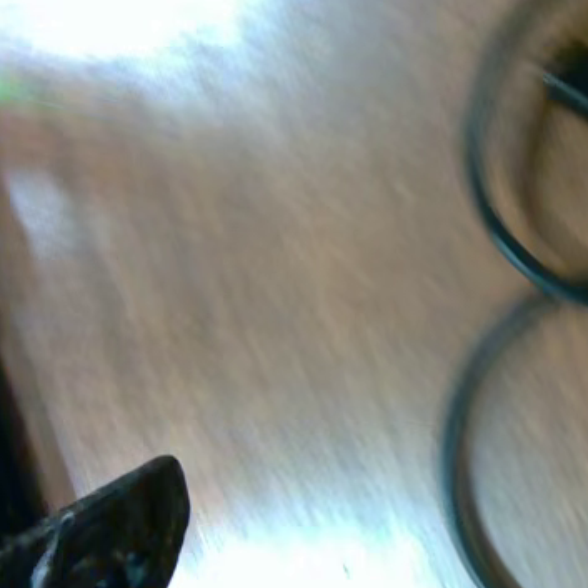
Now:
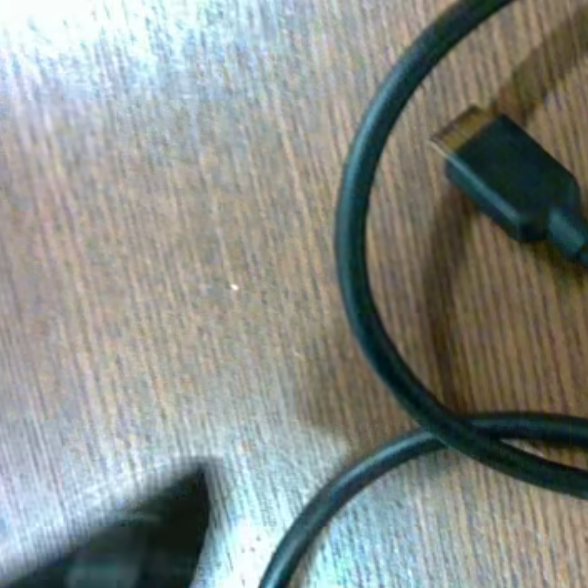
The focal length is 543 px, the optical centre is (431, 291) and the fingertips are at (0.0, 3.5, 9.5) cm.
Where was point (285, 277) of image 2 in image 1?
[434, 177]
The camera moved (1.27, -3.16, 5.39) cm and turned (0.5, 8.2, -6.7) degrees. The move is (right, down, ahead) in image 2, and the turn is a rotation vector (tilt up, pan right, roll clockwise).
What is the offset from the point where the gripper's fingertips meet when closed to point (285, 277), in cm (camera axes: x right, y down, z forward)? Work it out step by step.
In image 1: (434, 177)
Lens distortion: small
Without the rotation = (434, 177) rotated by (-0.5, -8.2, 6.7) degrees = (369, 178)
Shift in y = 178 - 277 = -99 px
Pixels from centre = 178 - 291 = -113 px
Depth = (focal length × move down - pixels from centre × move ahead) / shift = (543 × (-3.16) - (-113) × 5.39) / (-99) = (-1715.88 - (-609.07)) / (-99) = -1106.81 / (-99) = 11.2 cm
Right of the camera = (x - centre x) × depth / focal length = (285 - 431) × 11.2 / 543 = -3.0 cm
Down from the camera = (y - centre y) × depth / focal length = (277 - 291) × 11.2 / 543 = -0.3 cm
From the fingertips = (right, down, depth) - fingertips = (-3.0, -0.3, 11.2) - (0.0, 3.5, 9.5) = (-3.0, -3.8, 1.7) cm
Would closing now pinch that exact spot? no
